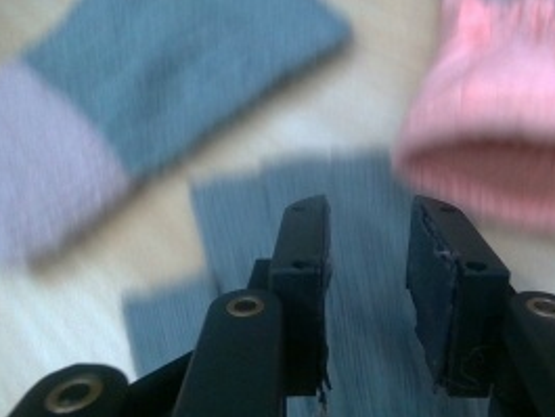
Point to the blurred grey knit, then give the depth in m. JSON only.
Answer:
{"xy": [229, 221], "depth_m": 0.158}

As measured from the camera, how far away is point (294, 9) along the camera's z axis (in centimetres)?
18.8

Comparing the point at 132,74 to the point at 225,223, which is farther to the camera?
the point at 132,74

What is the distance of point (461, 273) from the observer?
0.071 meters

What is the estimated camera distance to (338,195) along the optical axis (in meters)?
0.146

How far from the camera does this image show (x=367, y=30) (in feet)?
0.618

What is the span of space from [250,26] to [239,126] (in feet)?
0.138

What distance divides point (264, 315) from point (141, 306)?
0.313 feet

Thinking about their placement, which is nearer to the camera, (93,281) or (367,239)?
(367,239)

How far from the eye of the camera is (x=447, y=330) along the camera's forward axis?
0.243 feet

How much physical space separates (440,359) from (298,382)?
0.025 m

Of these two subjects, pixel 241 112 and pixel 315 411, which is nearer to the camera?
pixel 315 411

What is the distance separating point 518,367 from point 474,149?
83 millimetres

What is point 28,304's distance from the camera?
0.163 m

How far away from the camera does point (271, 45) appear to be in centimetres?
18.1

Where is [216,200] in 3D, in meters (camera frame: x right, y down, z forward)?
(-0.021, -0.003, 0.164)

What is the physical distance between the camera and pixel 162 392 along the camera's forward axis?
6.4 cm

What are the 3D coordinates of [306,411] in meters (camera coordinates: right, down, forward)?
(0.007, 0.046, 0.102)
